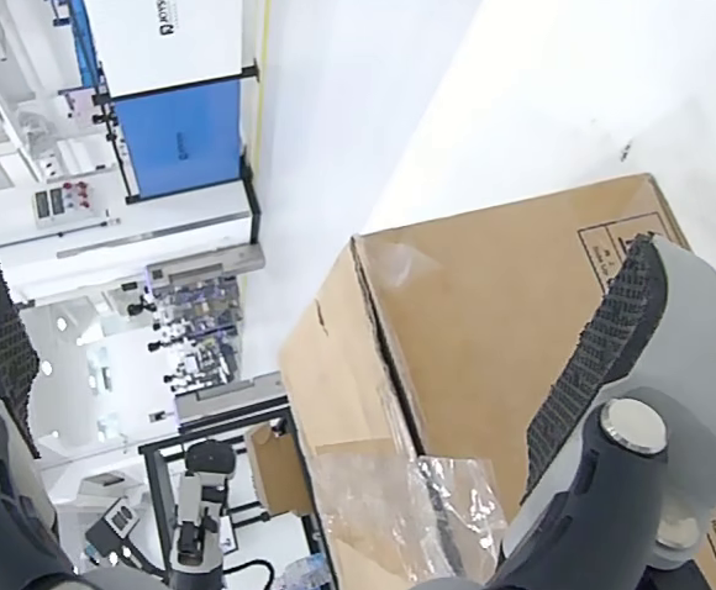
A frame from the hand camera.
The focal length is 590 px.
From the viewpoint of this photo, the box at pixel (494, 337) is 27 centimetres away.
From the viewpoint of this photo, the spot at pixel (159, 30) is 334 centimetres away.
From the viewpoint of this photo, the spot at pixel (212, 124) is 436 centimetres away.
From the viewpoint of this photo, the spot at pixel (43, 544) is 7 centimetres away.
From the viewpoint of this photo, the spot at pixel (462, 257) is 27 centimetres away.
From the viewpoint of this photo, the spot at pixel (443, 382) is 26 centimetres away.
